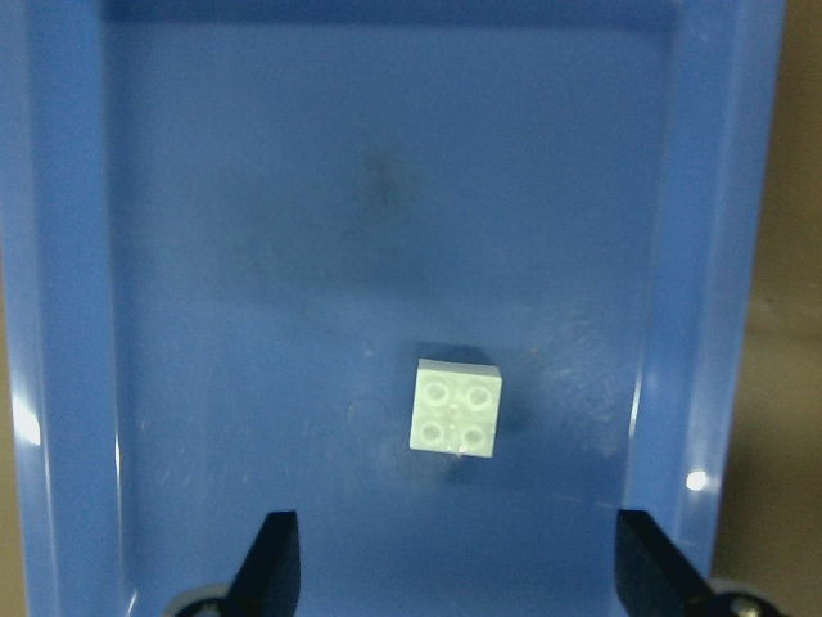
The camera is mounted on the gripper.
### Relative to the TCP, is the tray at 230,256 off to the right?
no

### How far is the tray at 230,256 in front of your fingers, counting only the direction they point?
11.9 cm

